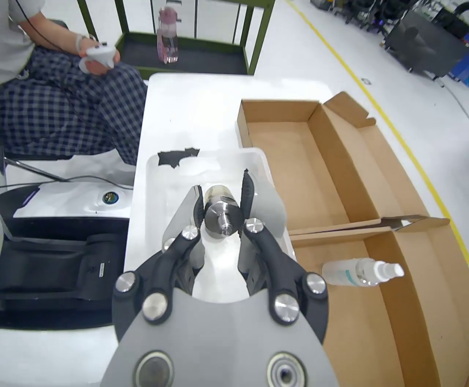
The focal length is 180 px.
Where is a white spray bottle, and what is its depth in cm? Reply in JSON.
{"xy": [361, 273], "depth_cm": 22.8}
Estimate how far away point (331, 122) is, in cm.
40.5
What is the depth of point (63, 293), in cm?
49.2
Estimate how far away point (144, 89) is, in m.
0.52
